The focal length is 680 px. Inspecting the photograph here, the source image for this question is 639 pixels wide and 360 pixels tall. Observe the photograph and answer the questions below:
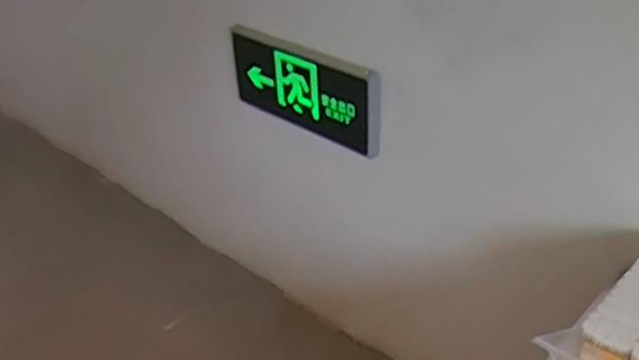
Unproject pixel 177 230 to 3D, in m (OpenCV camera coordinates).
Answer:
(-0.335, 0.119, 1.611)

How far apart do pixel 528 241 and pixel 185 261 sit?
0.748 m

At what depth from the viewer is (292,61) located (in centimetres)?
109.6

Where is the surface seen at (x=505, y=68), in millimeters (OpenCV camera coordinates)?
(273, -164, 997)

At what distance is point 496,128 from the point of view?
1060mm

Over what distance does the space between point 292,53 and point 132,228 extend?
0.708 metres

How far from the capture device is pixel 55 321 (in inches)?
59.93

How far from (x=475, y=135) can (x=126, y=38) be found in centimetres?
59.1

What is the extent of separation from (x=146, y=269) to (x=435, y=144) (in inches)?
30.30

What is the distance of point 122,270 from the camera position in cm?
153.4

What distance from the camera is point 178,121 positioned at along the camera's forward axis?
1476 millimetres

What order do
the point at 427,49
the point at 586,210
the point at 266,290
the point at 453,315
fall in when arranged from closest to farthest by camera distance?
the point at 427,49 → the point at 586,210 → the point at 453,315 → the point at 266,290

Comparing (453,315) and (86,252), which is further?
(86,252)

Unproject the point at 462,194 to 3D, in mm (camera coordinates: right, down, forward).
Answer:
(238, 25, 1138)

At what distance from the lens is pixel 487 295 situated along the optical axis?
3.951 ft

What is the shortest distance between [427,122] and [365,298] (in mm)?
386

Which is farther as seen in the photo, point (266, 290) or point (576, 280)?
point (266, 290)

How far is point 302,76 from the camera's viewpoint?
1088 mm

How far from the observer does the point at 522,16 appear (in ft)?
3.108

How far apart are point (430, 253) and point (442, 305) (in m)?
0.106

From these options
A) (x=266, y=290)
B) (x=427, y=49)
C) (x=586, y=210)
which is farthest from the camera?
(x=266, y=290)

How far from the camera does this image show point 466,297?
3.990 ft

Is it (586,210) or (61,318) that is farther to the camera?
(61,318)
